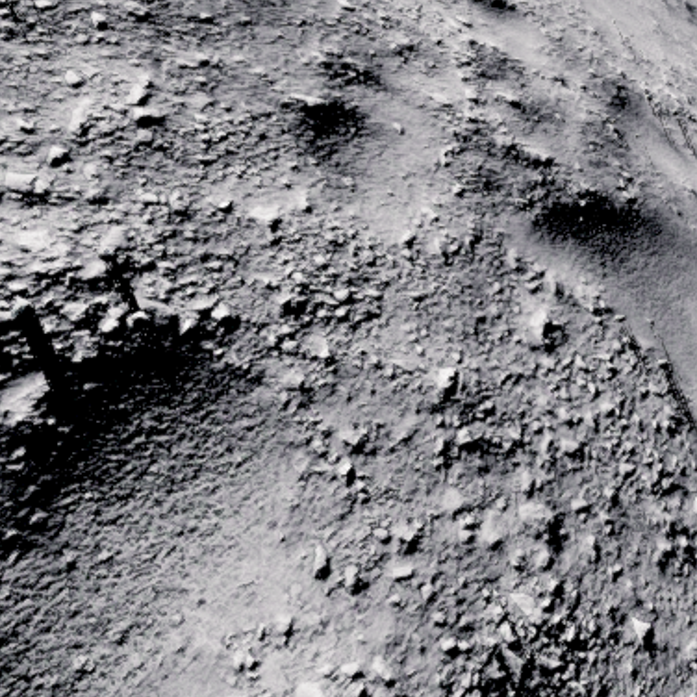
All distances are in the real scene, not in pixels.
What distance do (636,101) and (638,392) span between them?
2915 mm

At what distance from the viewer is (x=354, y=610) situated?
1.29 metres

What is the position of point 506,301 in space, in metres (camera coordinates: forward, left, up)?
(2.11, -0.58, 0.17)

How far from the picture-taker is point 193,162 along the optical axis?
1781 mm

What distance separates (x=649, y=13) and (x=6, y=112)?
705 cm

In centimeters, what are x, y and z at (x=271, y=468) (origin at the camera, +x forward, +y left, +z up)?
(138, 17, -28)

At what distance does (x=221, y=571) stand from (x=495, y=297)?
1.33 meters

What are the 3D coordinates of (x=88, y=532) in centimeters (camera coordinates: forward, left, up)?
(114, 49, -35)

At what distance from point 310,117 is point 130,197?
0.83m

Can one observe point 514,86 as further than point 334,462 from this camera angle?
Yes

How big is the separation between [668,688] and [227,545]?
128cm

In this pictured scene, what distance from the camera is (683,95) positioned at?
4979mm

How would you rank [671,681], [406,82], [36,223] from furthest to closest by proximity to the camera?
[406,82] → [671,681] → [36,223]

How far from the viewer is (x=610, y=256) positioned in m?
2.64

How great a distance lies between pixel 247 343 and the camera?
1523 millimetres

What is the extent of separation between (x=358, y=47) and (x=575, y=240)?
4.17 ft

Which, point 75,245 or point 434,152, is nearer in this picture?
point 75,245

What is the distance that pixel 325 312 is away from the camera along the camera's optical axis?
1.69 metres

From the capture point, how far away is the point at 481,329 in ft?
6.45

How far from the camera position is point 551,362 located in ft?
6.73

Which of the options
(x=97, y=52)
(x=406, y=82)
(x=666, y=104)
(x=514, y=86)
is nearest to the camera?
(x=97, y=52)

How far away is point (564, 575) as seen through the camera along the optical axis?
5.26 ft

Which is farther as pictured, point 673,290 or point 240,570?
point 673,290
